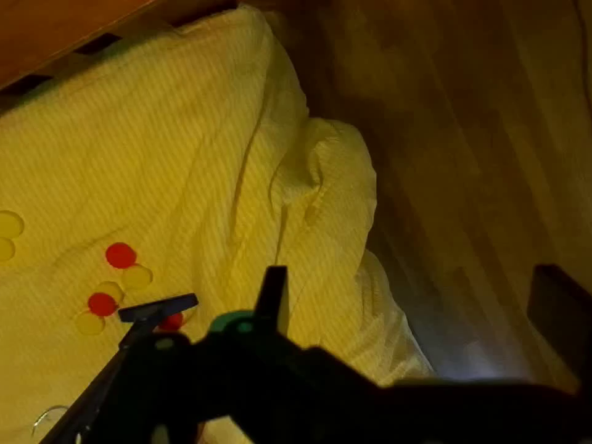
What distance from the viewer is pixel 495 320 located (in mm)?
1449

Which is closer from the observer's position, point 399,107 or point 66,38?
point 66,38

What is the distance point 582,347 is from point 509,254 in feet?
4.564

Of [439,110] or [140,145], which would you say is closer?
[140,145]

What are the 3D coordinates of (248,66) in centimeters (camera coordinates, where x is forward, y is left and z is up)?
(51.7, 5.2, 17.6)

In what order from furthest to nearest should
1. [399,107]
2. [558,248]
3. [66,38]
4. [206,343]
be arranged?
1. [558,248]
2. [399,107]
3. [66,38]
4. [206,343]

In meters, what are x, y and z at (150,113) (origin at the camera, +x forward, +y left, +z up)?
(0.493, 0.153, 0.115)

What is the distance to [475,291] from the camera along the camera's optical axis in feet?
4.651

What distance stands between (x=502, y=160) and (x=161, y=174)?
3.621 ft

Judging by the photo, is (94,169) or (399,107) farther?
(399,107)

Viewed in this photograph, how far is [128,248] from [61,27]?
23.3cm

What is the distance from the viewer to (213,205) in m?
0.496

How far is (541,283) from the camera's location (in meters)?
0.147

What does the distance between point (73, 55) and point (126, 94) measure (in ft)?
0.219

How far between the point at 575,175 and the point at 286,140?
3.714 ft

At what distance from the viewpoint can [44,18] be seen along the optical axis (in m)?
0.440

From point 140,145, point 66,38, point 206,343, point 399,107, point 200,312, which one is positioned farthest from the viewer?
point 399,107

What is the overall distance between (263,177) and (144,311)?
21.3 centimetres

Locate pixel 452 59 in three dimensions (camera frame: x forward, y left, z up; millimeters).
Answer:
(1225, -433, 449)

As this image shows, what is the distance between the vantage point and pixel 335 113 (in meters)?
1.260

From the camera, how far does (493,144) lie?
128.5 centimetres

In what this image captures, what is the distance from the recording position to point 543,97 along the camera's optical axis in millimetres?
1247

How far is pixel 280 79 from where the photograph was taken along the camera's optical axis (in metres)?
0.577
